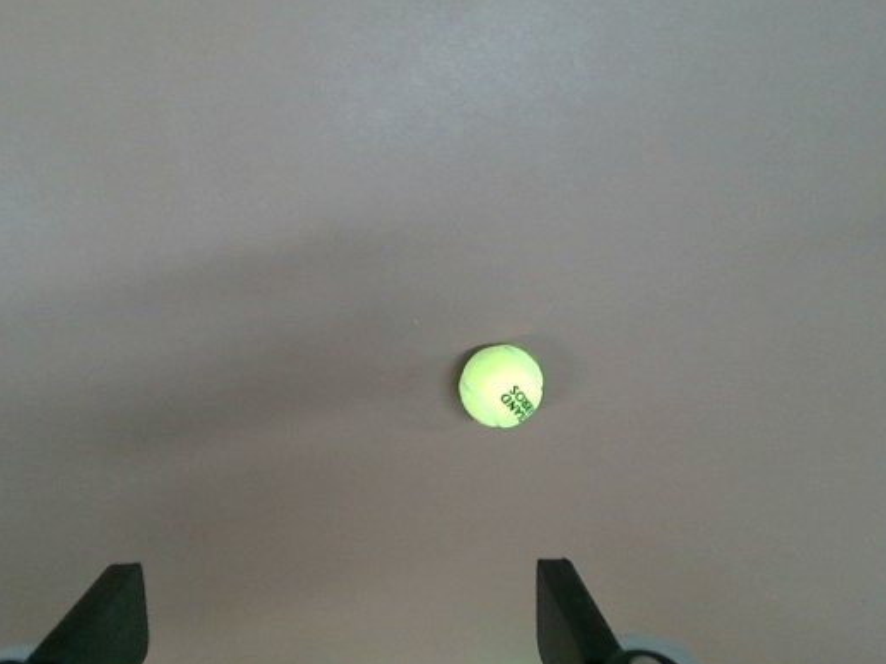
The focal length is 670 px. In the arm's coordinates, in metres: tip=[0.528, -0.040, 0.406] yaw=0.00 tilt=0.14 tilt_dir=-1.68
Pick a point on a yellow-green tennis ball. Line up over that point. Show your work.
Yellow-green tennis ball: at (502, 378)
Where the gripper would land: (374, 278)
Offset right in the picture ≈ 0.102 m
Offset up in the picture ≈ -0.074 m
Picture right, in the arm's axes = (cos(yaw), sin(yaw)) = (cos(0.00), sin(0.00)) = (1.000, 0.000)
Picture up, in the arm's axes = (-sin(yaw), cos(yaw)) = (0.000, 1.000)
Move = offset right × picture right + offset up × picture up = 0.102 × (1.000, 0.000) + (-0.074) × (0.000, 1.000) = (0.102, -0.074) m
Goal = tip + move = (0.528, -0.040) + (0.102, -0.074) = (0.630, -0.114) m
Length of the move = √(0.102² + (-0.074)²) = 0.126 m
Lined up already (within 0.02 m)? 0.126 ≥ 0.02, so no
